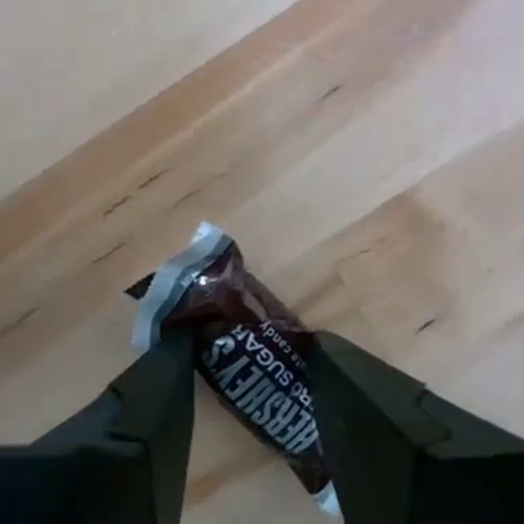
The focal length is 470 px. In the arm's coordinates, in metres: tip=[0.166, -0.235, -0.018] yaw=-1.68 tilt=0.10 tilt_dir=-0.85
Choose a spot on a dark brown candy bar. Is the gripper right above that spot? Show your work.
Dark brown candy bar: pixel (248, 380)
Spot straight below the gripper: (253, 348)
Gap right in the image ≈ -0.003 m
Gap up in the image ≈ 0.001 m
Image right, in the arm's axes = (cos(yaw), sin(yaw)) = (cos(-1.68), sin(-1.68)) = (-0.109, -0.994)
Image up, in the arm's axes = (-sin(yaw), cos(yaw)) = (0.994, -0.109)
Move = gap right × image right + gap up × image up = -0.003 × (-0.109, -0.994) + 0.001 × (0.994, -0.109) = (0.001, 0.003) m
New position = tip + move = (0.166, -0.235) + (0.001, 0.003) = (0.167, -0.232) m
Length of the move = √(0.001² + 0.003²) = 0.003 m
Lined up (within 0.02 m)? 0.003 < 0.02, so yes
